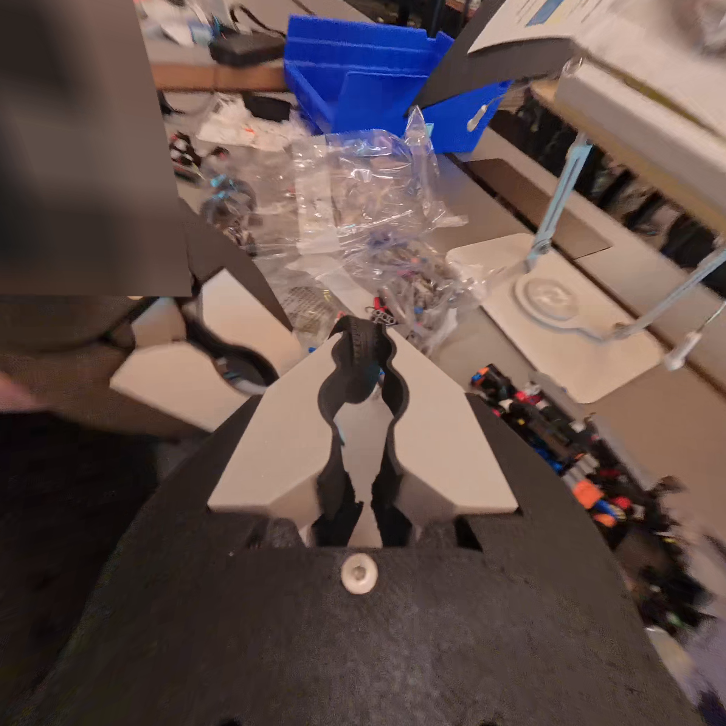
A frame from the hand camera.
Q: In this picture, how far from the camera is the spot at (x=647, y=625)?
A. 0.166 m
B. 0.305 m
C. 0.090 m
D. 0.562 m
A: A
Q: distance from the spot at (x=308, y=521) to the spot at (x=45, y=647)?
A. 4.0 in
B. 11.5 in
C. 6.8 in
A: C
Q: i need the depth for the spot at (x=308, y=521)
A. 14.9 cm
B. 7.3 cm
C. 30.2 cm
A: B
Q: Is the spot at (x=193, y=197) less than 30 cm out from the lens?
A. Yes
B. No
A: B
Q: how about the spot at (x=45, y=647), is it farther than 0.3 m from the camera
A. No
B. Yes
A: A
